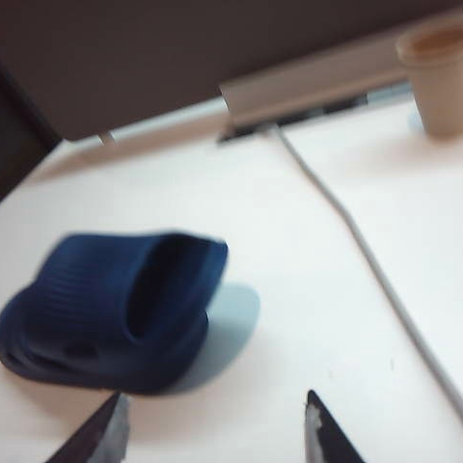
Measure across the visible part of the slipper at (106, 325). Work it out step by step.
Real size ≈ 13.1 cm
Edge pixels: (99, 387), (117, 237)
Apparent size = √((117 − 99)² + (387 − 237)²) = 151 px
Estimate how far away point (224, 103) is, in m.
0.797
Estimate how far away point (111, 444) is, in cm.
8.5
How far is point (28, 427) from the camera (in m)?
0.384
